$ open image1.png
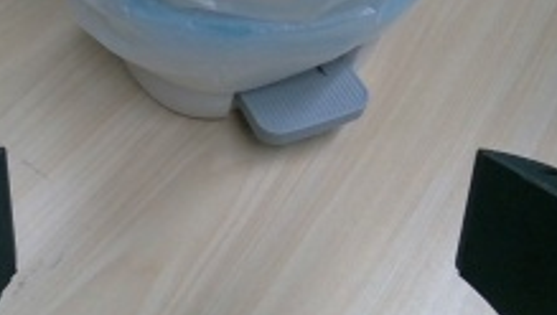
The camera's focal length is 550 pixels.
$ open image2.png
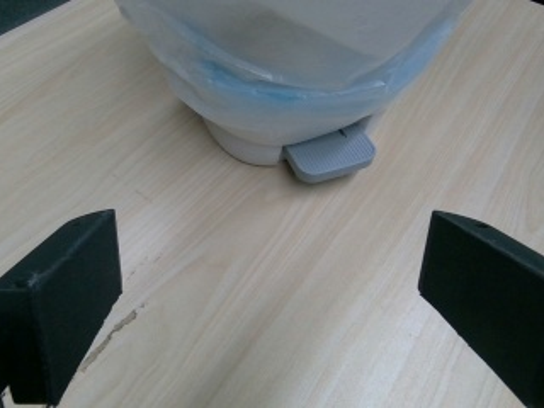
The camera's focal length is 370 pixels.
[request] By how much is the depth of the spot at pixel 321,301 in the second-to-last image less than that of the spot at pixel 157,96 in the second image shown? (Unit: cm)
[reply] 6.9 centimeters
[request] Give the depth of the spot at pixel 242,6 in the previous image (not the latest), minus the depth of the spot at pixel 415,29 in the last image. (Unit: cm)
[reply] 3.5 centimeters
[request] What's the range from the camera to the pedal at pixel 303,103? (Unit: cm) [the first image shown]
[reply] 30.3 centimeters
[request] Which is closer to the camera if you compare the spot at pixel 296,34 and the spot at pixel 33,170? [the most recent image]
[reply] the spot at pixel 296,34
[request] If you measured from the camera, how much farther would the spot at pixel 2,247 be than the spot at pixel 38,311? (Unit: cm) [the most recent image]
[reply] 18.8 centimeters
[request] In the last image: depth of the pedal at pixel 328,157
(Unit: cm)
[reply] 29.1 centimeters
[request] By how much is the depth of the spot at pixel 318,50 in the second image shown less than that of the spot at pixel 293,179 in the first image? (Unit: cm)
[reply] 11.0 centimeters
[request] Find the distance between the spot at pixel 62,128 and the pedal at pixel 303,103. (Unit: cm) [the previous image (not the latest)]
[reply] 13.7 centimeters
